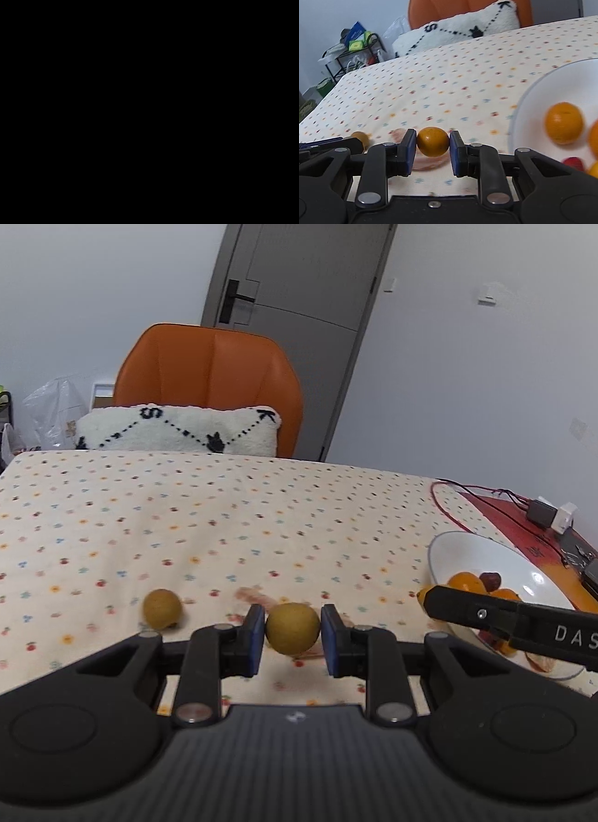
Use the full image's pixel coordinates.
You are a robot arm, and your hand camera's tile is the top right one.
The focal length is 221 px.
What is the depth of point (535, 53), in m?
0.340
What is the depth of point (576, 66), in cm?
21.5
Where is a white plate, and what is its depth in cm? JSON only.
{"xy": [540, 88], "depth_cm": 21.3}
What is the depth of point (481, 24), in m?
0.765
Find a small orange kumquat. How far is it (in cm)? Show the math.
Location: (432, 141)
Edge pixels: (432, 126), (432, 157)
Size in pixels = 157 - 126 = 31 px
Physical size: about 1.9 cm
Distance from the camera = focal length * physical size / size in pixels = 221 * 1.9 / 31 = 13.5 cm
